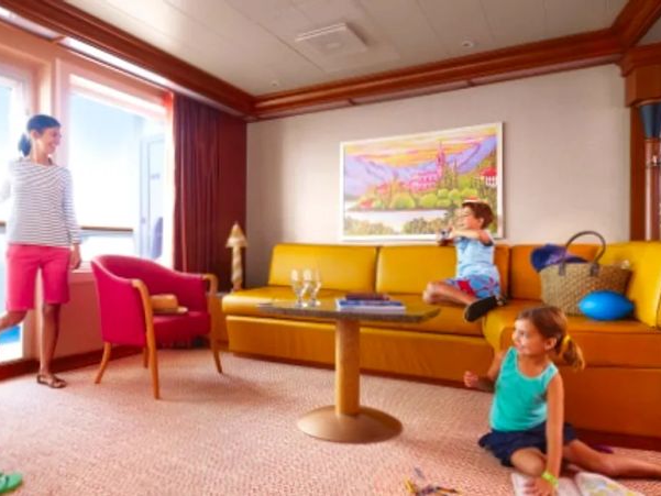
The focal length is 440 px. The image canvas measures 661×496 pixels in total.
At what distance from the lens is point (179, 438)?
1.94m

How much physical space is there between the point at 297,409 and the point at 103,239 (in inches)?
101

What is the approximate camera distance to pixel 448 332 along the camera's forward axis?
2803mm

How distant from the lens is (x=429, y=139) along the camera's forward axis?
12.8ft

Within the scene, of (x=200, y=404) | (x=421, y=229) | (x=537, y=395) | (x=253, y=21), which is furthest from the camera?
(x=421, y=229)

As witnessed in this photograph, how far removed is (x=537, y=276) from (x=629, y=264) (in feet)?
2.36

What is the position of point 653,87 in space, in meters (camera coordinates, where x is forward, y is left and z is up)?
(3.04, -2.14, 1.07)

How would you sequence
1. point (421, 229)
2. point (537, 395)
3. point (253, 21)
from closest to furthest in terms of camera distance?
point (537, 395) → point (253, 21) → point (421, 229)

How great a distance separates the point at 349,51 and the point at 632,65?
1.95m

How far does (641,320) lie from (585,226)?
143 cm

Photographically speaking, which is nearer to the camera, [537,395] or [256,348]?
[537,395]

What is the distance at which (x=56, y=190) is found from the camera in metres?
2.72

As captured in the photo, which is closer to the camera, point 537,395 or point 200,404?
point 537,395

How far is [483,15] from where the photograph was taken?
295 centimetres

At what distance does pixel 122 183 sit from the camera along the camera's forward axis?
4030mm

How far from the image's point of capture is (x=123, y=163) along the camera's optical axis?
4115 millimetres

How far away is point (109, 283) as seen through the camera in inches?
101

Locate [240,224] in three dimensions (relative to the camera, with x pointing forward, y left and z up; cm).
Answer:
(464, 96, 24)

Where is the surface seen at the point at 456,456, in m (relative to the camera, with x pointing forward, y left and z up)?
(1.85, -0.52, -0.86)

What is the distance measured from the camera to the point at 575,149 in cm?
346

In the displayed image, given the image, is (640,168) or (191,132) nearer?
(640,168)

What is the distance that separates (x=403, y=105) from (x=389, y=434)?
9.75 ft

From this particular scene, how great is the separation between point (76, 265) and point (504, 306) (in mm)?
2758
